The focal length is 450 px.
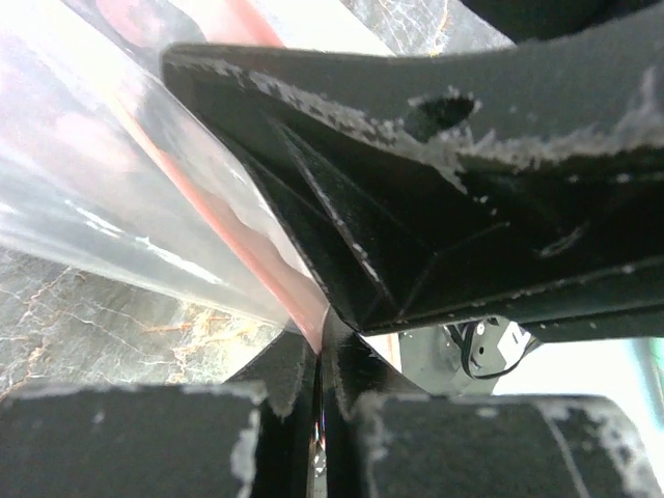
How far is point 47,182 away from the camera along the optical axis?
0.171m

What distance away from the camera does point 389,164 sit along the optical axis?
0.250 feet

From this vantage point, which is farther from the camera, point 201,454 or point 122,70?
point 122,70

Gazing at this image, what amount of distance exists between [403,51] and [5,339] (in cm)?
26.5

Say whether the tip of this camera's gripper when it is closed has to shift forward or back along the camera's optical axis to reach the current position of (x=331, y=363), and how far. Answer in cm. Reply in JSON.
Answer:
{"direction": "back", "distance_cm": 6.1}

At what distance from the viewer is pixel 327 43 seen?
9.88 inches

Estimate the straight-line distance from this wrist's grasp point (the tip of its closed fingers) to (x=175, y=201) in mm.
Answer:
92

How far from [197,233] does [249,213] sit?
0.027 meters

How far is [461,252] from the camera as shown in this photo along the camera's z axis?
0.264 ft

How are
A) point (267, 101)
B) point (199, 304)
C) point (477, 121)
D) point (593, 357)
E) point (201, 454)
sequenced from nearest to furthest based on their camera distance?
1. point (201, 454)
2. point (477, 121)
3. point (267, 101)
4. point (199, 304)
5. point (593, 357)

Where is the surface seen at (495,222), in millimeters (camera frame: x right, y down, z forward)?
(26, -4, 73)

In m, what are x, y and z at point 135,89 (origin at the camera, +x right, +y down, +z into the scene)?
(-0.084, -0.068, 0.188)

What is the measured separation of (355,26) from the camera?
10.38 inches

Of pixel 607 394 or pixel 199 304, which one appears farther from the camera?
pixel 607 394

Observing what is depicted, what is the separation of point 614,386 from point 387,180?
1.873ft

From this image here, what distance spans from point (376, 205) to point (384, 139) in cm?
2.8

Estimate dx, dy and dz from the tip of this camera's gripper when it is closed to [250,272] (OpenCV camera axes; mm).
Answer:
(-37, -7, 74)

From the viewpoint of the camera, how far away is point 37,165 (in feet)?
0.555

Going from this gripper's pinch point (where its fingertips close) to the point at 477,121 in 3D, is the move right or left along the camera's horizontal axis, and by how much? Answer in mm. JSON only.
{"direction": "right", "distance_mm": 20}

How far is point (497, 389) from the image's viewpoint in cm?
36.8

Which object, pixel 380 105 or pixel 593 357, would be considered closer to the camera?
pixel 380 105

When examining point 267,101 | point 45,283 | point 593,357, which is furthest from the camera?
point 593,357

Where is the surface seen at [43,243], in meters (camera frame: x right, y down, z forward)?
(-0.112, -0.002, 0.170)

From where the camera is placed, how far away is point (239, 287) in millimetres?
221

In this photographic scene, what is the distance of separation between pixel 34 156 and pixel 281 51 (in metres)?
0.136

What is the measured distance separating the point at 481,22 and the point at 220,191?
0.260 meters

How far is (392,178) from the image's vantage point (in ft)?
0.260
